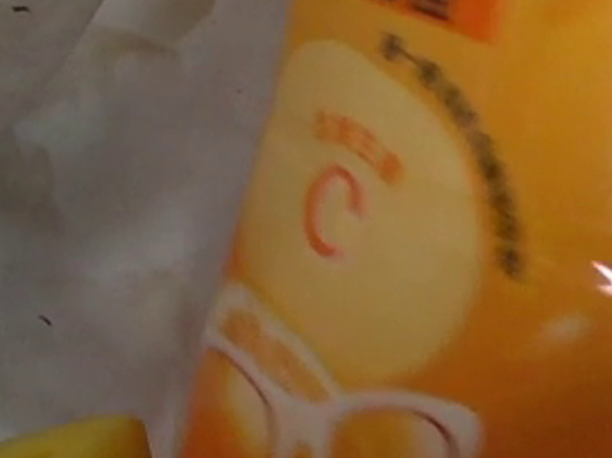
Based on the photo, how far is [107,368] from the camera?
0.150 metres

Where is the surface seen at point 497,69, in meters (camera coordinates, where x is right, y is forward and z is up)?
(0.013, 0.060, 0.011)

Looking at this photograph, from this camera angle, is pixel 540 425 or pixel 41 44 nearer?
pixel 540 425

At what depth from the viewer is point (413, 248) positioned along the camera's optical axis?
0.213ft

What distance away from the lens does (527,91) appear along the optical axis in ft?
0.194

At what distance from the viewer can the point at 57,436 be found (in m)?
0.092

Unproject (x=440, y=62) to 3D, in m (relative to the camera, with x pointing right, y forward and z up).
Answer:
(0.009, 0.061, 0.012)

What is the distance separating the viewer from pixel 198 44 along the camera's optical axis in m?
0.129

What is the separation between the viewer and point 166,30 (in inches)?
5.13

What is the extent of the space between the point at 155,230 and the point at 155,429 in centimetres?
3.3

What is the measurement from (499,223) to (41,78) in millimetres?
95

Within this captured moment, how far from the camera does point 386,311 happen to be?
67mm

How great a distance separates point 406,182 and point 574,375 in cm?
1.9

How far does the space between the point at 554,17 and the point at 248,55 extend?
2.97 inches

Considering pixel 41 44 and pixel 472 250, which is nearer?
pixel 472 250

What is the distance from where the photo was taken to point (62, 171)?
142 millimetres

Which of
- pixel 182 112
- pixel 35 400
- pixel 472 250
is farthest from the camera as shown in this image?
pixel 35 400

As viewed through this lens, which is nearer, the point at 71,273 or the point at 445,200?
the point at 445,200

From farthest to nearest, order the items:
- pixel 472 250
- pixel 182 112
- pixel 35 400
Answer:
1. pixel 35 400
2. pixel 182 112
3. pixel 472 250

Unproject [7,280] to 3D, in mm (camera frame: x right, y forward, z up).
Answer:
(-46, 151, -8)

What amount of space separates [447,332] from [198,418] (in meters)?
0.029

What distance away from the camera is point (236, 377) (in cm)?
7.8

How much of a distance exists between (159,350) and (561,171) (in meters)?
0.097
